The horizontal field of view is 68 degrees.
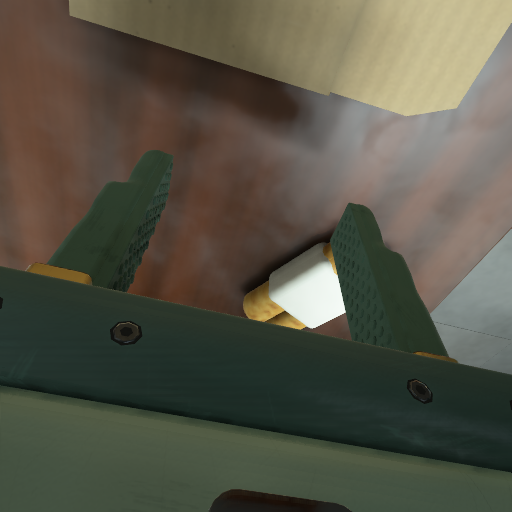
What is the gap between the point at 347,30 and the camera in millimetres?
159

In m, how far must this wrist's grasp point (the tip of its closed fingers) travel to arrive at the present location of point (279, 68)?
0.066

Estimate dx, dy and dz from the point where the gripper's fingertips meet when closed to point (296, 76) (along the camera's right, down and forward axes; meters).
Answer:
(0.018, -0.059, 0.021)

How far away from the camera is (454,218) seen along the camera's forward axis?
224 mm

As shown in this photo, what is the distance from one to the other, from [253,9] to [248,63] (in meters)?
0.021

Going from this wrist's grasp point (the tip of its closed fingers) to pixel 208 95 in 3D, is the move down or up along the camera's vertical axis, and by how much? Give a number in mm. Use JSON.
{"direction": "up", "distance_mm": 55}

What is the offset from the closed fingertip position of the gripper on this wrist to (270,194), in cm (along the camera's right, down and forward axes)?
(0.8, -1.3, 6.8)

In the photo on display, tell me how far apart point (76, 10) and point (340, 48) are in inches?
4.43

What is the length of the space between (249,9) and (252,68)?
0.89 inches

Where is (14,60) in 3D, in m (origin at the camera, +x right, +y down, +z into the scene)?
(-0.112, -0.091, 0.176)

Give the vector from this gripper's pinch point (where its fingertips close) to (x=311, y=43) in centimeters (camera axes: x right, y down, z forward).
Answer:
(2.3, -6.9, 1.2)

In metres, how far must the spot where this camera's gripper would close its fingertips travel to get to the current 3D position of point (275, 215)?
0.078

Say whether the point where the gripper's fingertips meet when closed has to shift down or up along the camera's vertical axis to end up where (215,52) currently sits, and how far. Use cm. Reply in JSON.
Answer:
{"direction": "up", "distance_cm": 6.8}

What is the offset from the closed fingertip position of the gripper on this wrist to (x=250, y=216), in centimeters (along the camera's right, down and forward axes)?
(-0.4, -0.2, 7.9)

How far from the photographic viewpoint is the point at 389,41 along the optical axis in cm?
16.1

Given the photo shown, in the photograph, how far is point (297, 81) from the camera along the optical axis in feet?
0.570

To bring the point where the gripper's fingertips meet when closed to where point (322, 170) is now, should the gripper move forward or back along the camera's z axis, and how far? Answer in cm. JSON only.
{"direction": "forward", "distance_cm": 5.6}

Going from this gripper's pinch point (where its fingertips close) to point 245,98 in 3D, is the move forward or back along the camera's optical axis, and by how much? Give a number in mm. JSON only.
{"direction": "forward", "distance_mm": 32}

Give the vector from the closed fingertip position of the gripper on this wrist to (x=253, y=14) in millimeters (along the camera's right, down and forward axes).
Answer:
(-2, -78, 6)

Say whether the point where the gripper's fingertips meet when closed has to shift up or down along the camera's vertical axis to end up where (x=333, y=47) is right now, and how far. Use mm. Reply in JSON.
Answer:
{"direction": "up", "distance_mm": 68}
